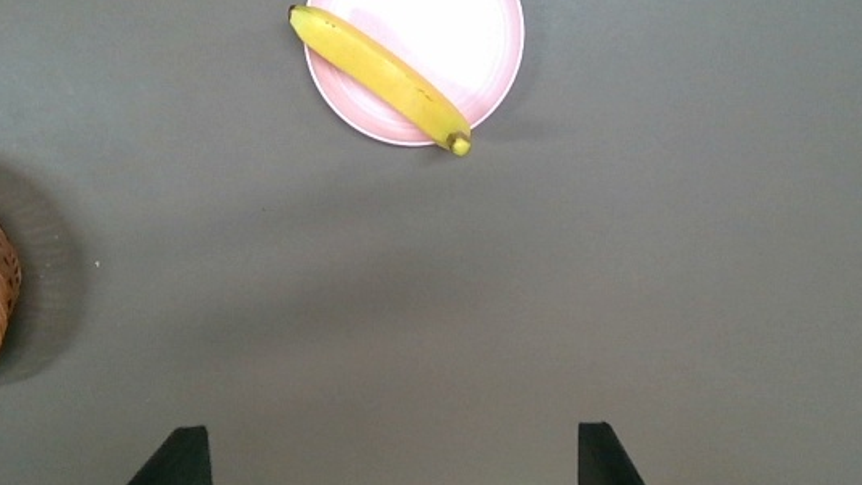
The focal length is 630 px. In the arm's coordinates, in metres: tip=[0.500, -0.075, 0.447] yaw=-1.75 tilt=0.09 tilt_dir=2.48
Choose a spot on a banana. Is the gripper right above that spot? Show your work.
Banana: pixel (347, 47)
Going straight down, the gripper lands at: (438, 178)
Error right in the picture ≈ -0.075 m
Error up in the picture ≈ 0.122 m
Picture right, in the arm's axes = (cos(yaw), sin(yaw)) = (cos(-1.75), sin(-1.75)) = (-0.178, -0.984)
Picture up, in the arm's axes = (-sin(yaw), cos(yaw)) = (0.984, -0.178)
Move = error right × picture right + error up × picture up = -0.075 × (-0.178, -0.984) + 0.122 × (0.984, -0.178) = (0.133, 0.052) m
Target = tip + move = (0.500, -0.075) + (0.133, 0.052) = (0.633, -0.023) m
Length of the move = √(0.133² + 0.052²) = 0.143 m
Lined up (within 0.02 m)? 0.143 ≥ 0.02, so no
